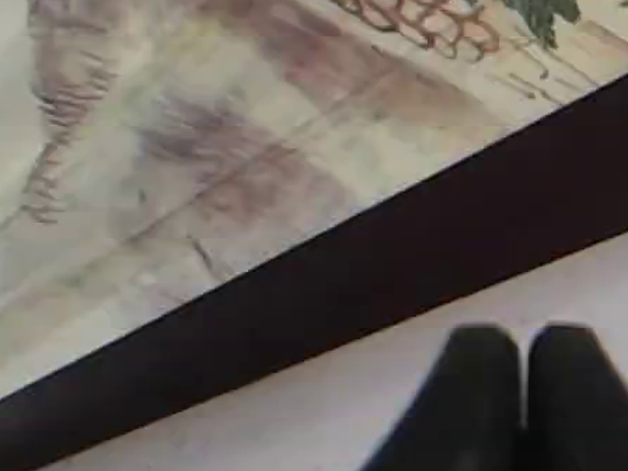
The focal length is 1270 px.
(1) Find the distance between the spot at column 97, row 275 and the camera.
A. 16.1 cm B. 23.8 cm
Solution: B.
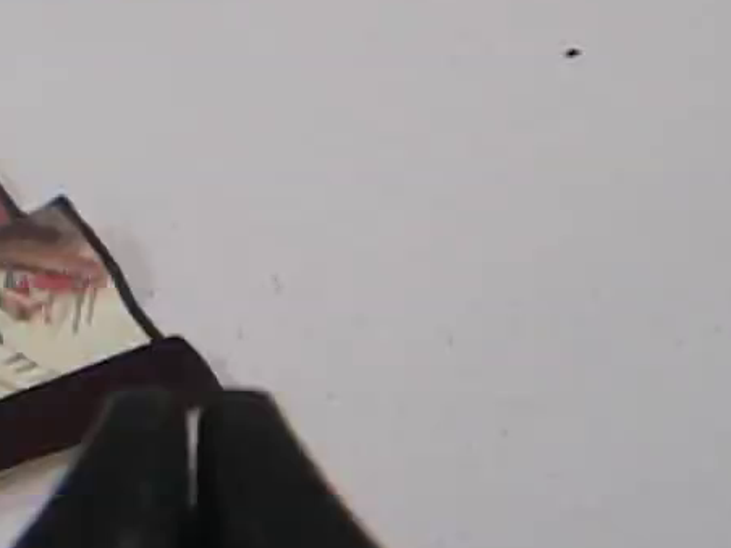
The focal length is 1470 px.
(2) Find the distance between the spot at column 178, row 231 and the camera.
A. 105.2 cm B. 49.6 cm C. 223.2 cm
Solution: B.
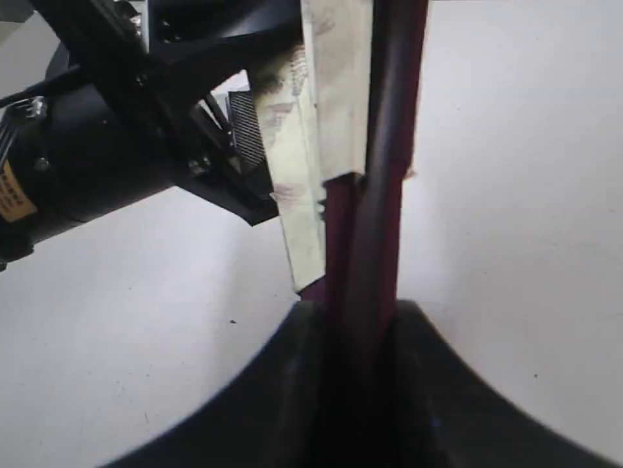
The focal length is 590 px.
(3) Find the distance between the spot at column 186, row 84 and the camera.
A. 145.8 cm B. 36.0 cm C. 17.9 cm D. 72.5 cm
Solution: C.
